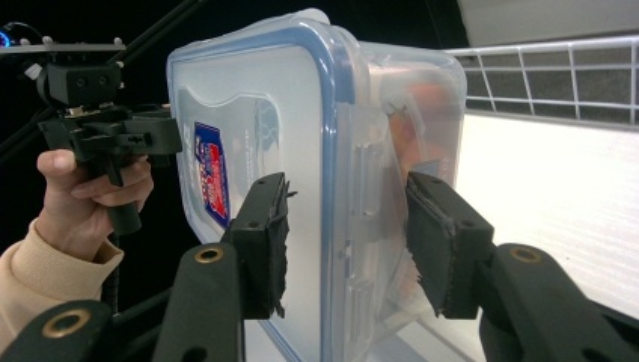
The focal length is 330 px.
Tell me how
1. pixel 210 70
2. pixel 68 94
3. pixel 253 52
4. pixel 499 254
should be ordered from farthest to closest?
1. pixel 68 94
2. pixel 210 70
3. pixel 253 52
4. pixel 499 254

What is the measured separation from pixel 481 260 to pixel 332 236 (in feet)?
0.122

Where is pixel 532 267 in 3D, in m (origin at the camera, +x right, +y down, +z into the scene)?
(0.041, 0.017, 0.062)

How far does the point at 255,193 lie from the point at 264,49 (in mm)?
55

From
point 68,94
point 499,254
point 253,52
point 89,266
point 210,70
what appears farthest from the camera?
point 89,266

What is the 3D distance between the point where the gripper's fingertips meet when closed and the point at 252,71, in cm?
6.7

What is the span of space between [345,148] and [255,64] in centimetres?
6.6

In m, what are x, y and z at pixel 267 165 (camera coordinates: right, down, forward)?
(-0.022, -0.006, 0.138)

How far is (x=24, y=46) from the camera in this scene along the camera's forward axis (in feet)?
0.767

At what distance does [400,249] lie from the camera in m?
0.107

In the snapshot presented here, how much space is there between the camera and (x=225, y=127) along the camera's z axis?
181 mm

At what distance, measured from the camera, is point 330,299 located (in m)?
0.095

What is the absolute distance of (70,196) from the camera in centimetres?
26.6

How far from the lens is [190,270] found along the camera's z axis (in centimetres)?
6.2

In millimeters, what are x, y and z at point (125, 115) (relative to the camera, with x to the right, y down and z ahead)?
(-165, -56, 278)

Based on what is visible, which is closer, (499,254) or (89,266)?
(499,254)

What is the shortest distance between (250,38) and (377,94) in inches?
2.40

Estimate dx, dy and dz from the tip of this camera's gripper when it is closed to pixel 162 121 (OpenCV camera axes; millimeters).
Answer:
(-110, -45, 99)

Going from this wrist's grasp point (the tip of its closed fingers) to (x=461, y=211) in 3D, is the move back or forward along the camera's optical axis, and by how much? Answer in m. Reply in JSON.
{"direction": "back", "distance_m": 0.036}

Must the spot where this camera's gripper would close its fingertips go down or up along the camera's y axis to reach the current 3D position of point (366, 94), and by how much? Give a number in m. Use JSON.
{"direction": "up", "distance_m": 0.029}

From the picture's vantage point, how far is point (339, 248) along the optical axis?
9.2 cm

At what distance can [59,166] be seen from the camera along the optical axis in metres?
0.235

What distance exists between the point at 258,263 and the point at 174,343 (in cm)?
2.7

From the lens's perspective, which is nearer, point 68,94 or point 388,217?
point 388,217

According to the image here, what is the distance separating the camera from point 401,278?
0.378 feet

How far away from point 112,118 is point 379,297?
0.870ft

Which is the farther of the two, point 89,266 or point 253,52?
point 89,266
